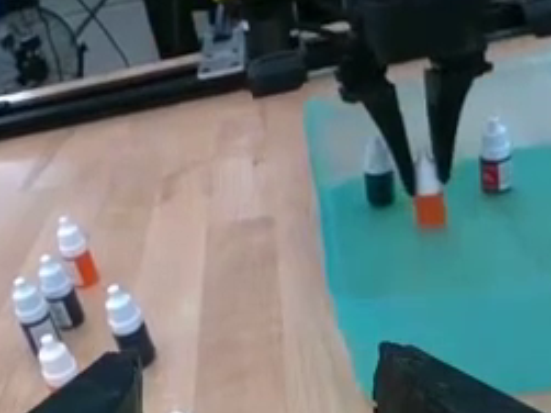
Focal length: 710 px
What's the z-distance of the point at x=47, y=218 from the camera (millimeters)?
573 millimeters
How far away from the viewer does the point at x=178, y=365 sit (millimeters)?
379 millimeters
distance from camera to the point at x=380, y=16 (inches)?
13.8 inches
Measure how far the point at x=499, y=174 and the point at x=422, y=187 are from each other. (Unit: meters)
0.061 meters
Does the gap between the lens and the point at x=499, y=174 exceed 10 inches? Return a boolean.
True
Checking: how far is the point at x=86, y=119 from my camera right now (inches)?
30.1 inches
